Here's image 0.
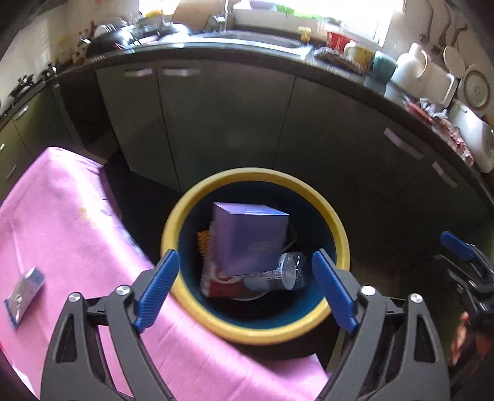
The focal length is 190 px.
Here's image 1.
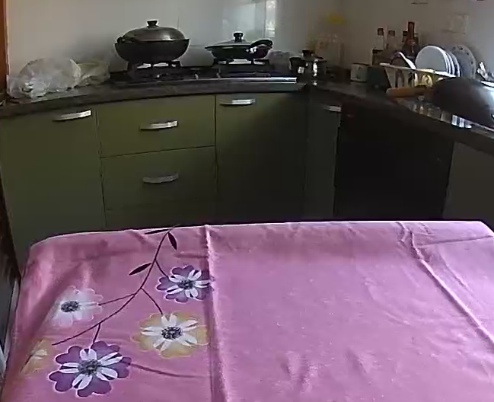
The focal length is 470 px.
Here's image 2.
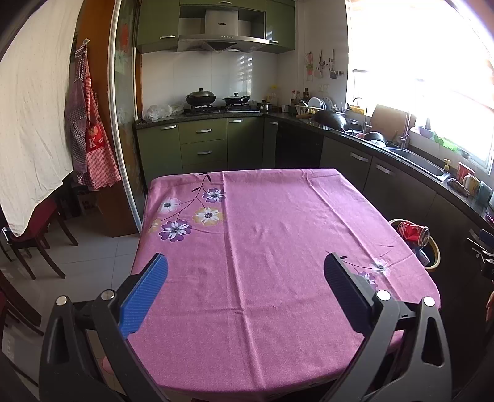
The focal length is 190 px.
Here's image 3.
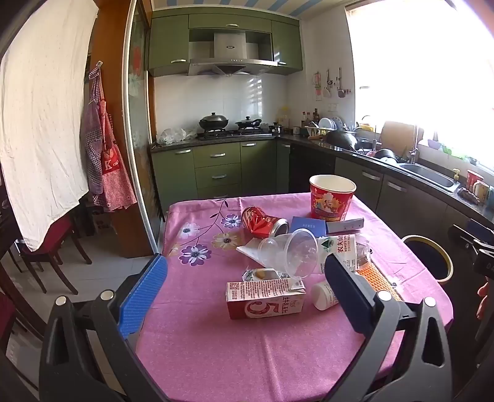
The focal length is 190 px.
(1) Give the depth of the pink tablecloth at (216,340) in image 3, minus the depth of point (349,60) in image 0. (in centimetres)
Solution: -11.7
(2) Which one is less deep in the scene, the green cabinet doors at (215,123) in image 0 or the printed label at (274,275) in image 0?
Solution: printed label
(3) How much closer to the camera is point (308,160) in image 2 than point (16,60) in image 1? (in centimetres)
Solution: 63.7
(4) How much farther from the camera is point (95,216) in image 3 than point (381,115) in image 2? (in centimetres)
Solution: 50.6
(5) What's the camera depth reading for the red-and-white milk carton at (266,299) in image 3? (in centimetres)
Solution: 23.4
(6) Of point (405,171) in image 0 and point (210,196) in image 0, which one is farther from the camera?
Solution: point (405,171) in image 0
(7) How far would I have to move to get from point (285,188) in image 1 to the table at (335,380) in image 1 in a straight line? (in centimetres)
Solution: 171.7
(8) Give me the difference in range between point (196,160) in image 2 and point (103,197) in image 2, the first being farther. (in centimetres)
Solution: 68.5
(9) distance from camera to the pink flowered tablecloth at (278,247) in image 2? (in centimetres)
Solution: 34.8
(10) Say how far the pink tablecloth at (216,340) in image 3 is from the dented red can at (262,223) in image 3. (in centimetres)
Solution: 26.1
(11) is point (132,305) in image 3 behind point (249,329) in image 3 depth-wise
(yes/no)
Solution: no
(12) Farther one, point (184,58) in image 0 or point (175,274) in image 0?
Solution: point (184,58) in image 0
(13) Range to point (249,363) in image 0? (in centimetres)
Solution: 11.6
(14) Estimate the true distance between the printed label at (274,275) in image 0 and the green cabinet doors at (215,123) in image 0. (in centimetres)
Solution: 44.3
